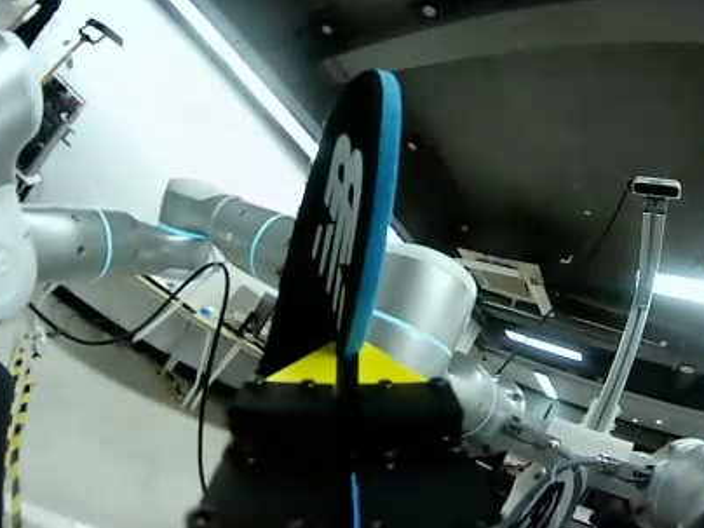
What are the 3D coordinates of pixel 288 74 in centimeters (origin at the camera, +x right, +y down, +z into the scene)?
(-53.5, -158.1, 275.6)

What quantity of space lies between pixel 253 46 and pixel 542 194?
2.866 m

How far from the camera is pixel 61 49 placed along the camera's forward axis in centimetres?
176.8

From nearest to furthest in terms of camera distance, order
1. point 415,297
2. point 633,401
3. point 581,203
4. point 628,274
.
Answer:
point 415,297
point 581,203
point 628,274
point 633,401

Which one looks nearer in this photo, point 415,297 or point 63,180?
point 415,297

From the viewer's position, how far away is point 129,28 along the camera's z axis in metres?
2.073

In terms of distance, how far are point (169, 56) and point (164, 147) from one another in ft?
2.519

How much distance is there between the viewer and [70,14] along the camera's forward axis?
170.0 cm

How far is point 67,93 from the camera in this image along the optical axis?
5.969ft

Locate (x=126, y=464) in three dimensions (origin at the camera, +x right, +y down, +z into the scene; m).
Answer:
(-1.129, 1.082, 1.421)

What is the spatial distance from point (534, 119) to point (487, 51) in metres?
0.845

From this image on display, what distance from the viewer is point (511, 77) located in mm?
2222

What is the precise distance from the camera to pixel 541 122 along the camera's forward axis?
7.917 ft

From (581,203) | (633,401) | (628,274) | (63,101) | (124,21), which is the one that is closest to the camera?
(63,101)

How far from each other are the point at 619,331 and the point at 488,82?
11.279 feet

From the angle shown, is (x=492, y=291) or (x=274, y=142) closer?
(x=274, y=142)

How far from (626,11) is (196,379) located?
4.250 metres

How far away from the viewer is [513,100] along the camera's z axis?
239.3 cm

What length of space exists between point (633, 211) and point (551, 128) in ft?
3.607

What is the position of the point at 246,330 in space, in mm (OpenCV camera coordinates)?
(-903, 589, 3067)

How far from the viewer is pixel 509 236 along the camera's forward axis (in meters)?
3.887

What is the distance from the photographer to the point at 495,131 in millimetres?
2766

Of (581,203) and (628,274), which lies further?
(628,274)
